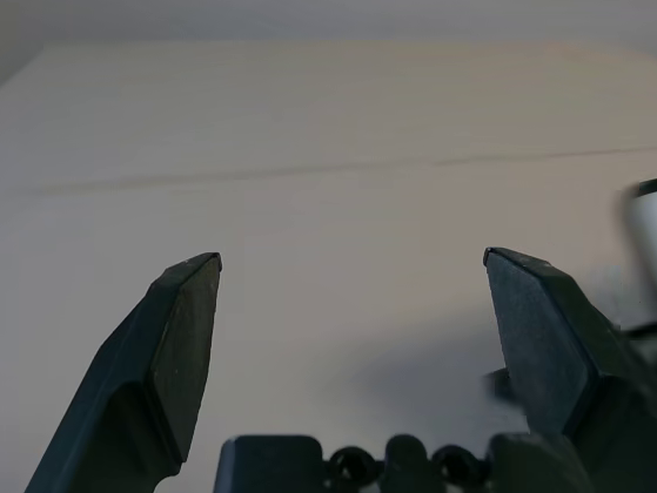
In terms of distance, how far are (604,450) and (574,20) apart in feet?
2.94

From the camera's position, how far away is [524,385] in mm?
100

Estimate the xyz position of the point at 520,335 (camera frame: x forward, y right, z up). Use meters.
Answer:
(0.103, 0.042, -0.020)

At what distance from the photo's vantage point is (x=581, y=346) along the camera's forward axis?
0.265 feet

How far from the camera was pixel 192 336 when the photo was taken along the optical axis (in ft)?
0.32

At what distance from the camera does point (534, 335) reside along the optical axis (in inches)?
3.82

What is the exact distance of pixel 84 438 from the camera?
0.218 feet

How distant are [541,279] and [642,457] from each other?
0.04m

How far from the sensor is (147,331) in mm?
84

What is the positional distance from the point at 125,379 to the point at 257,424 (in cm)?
17.0

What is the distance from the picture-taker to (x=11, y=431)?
0.22m

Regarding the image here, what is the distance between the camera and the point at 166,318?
0.09m

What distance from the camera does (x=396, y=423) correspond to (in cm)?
23.1

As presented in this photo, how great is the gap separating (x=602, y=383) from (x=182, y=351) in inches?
2.95

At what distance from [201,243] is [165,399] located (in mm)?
273

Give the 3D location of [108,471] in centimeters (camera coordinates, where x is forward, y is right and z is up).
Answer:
(7.0, -3.4, -3.5)

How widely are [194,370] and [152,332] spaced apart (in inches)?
0.71

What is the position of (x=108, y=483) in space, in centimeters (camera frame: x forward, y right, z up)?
(7.0, -3.4, -3.6)
